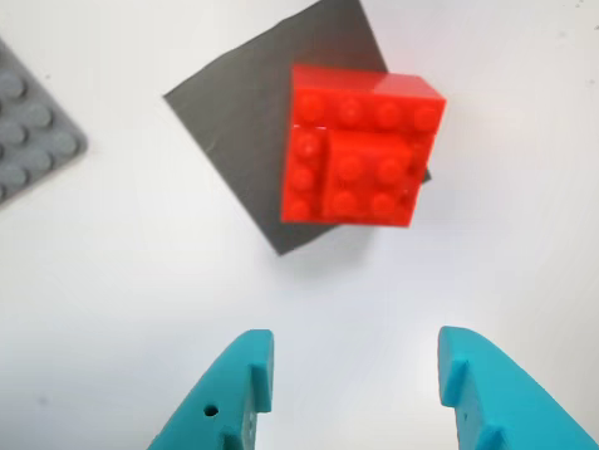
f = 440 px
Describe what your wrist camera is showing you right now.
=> A red studded block structure sits over a dark square patch on a white surface. Part of a grey studded plate shows at the left edge, and two teal gripper fingers reach in from the bottom.
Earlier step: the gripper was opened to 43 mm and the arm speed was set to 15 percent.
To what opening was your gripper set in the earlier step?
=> 43 mm
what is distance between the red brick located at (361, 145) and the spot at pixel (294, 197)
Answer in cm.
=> Looks like 2.0 centimetres.
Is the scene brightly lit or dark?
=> The scene is brightly lit.
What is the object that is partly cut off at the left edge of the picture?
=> It is a grey studded building plate.
